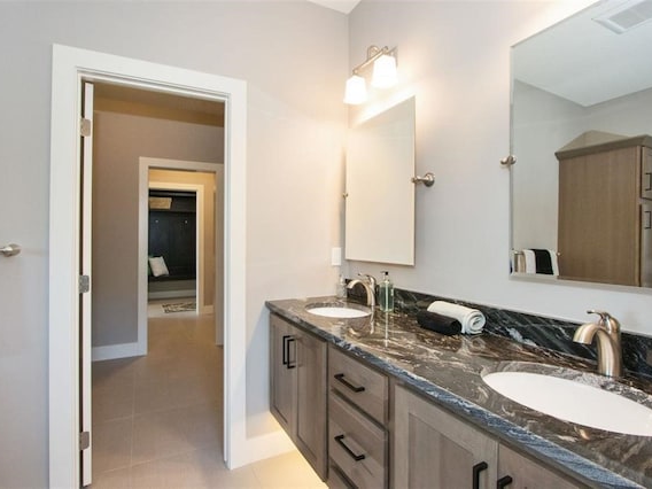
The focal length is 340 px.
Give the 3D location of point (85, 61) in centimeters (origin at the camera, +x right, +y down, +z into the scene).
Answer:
(-116, -88, 160)

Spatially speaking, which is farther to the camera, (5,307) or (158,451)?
(158,451)

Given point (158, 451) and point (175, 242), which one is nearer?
point (158, 451)

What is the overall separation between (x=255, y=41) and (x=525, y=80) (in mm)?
1482

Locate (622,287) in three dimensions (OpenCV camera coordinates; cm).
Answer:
(88, 13, 104)

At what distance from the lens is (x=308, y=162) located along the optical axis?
2.18 m

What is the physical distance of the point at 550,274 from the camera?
1.22m

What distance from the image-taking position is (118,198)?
3645 millimetres

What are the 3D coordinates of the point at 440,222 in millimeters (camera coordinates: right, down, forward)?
(549, -108, 1661)

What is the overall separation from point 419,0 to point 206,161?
9.78ft

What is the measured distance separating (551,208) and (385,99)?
116 centimetres

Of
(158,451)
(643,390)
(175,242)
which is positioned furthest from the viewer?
(175,242)

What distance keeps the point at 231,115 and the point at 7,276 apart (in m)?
1.34

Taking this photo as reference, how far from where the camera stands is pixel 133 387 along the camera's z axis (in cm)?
292

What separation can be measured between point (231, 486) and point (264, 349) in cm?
71

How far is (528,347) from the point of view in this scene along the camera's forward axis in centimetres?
122

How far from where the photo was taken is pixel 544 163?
124 centimetres

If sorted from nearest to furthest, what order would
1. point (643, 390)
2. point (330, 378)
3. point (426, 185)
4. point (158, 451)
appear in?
point (643, 390), point (330, 378), point (426, 185), point (158, 451)

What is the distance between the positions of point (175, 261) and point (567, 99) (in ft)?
25.0

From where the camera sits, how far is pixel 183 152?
3912mm

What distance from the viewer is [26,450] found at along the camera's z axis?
154cm

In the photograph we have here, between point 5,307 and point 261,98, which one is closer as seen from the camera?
point 5,307

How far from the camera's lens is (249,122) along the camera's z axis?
198 cm
